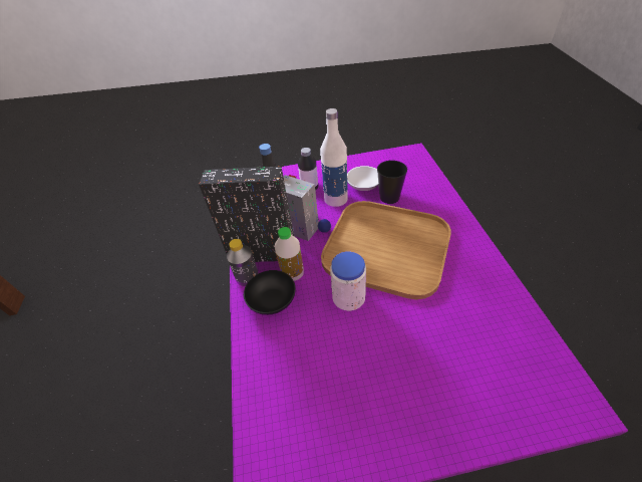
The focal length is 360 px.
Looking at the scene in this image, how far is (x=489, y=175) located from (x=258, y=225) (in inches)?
87.34

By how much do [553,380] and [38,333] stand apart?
7.697 feet

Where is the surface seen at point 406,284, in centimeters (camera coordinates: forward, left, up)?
(91.3, -21.9, -11.1)

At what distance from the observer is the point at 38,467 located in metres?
1.494

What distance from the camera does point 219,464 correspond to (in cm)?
145.5

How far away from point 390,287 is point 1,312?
2.332 metres

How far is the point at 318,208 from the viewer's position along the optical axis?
1.139 meters

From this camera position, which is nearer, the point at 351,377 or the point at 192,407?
the point at 351,377

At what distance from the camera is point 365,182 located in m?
1.206

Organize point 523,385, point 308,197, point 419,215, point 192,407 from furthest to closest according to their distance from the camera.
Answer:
point 192,407 > point 419,215 > point 308,197 > point 523,385

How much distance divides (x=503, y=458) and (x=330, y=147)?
798 mm

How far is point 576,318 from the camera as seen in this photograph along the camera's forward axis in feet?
5.841

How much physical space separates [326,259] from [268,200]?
0.826ft

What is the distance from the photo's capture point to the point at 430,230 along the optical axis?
103.6 cm

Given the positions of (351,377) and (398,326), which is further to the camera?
(398,326)

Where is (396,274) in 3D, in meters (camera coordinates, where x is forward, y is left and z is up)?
(0.937, -0.198, -0.088)

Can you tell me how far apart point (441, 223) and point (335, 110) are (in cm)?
44.1

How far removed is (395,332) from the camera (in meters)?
0.828

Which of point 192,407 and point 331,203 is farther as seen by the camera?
point 192,407

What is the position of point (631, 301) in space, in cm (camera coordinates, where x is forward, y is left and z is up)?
(182.3, -157.9, -30.9)

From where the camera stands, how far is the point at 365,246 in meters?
1.011

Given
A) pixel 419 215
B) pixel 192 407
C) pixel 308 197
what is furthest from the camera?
pixel 192 407

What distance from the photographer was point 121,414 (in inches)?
63.70
